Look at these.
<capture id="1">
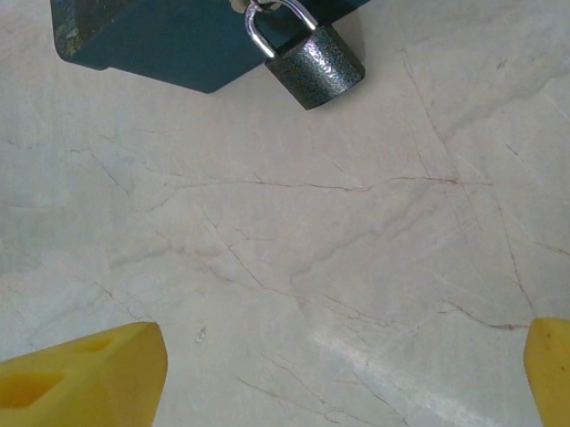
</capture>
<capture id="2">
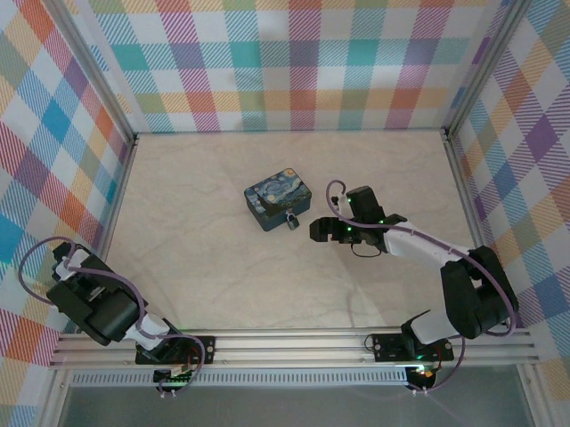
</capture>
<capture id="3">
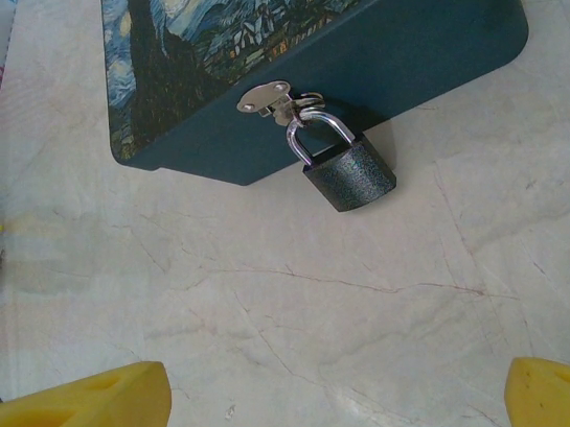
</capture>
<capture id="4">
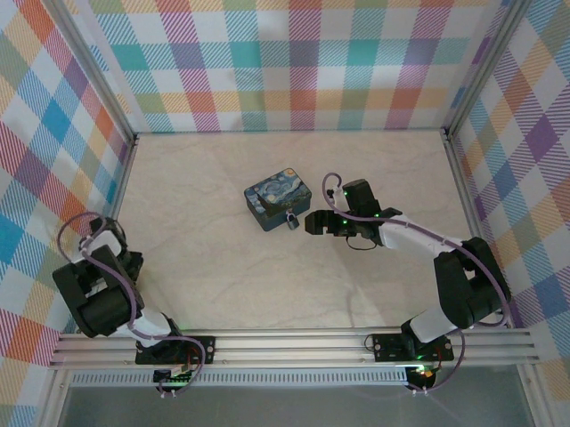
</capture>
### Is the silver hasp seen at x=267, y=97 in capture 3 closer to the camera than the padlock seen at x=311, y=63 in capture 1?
Yes.

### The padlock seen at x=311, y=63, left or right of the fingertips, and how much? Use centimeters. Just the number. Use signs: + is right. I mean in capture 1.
-1.2

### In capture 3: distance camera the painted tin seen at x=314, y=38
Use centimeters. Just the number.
12.4

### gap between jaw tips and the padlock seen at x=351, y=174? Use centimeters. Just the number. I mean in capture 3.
10.1

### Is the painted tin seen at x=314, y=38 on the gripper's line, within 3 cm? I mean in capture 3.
No.

